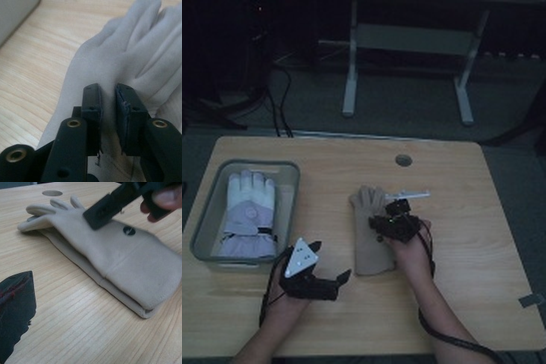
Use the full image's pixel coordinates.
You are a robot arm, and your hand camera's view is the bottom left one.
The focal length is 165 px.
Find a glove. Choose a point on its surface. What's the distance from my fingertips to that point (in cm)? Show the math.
Where the fingertips would meet: at (111, 284), depth ≈ 11.4 cm
Glove: at (127, 262), depth ≈ 17.5 cm
Ahead = object depth - fingertip depth = 17.5 - 11.4 = 6.1 cm
Right of the fingertips ≈ 2.1 cm
Down from the fingertips ≈ -1.9 cm
Straight-line distance = √(ahead² + right² + down²) = √(6.1² + 2.1² + (-1.9)²) = 6.7 cm
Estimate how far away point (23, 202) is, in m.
0.352
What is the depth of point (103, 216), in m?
0.182
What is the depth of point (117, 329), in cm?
14.5
